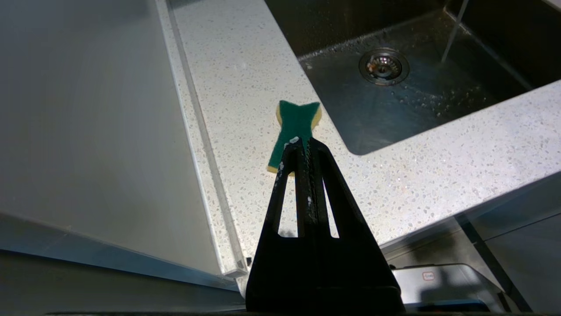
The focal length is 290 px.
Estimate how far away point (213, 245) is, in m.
0.255
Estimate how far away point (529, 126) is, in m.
0.338
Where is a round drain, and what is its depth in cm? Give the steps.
Pixel: (384, 65)
Endpoints: (359, 66), (409, 66)
Apparent size = 409 - 359 = 50 px
True size ~ 11.8 cm
Depth = focal length * true size / apparent size = 290 * 11.8 / 50 = 68.4 cm
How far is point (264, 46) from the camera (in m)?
0.441
